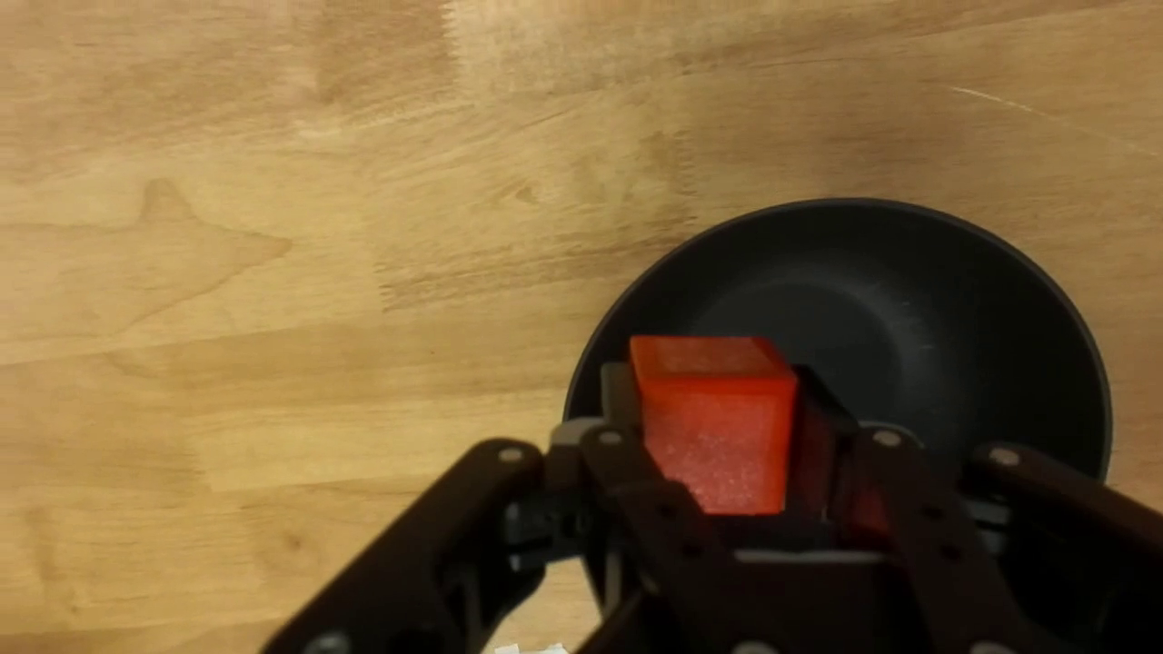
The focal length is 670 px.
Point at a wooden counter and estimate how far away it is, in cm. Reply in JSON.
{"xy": [273, 409], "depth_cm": 31.0}
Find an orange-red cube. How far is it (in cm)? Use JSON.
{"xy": [714, 446], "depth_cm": 15.2}
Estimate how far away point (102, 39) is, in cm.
26.6
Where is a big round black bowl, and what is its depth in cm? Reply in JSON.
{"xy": [999, 355], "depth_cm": 23.0}
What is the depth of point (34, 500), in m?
0.342
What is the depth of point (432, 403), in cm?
30.0
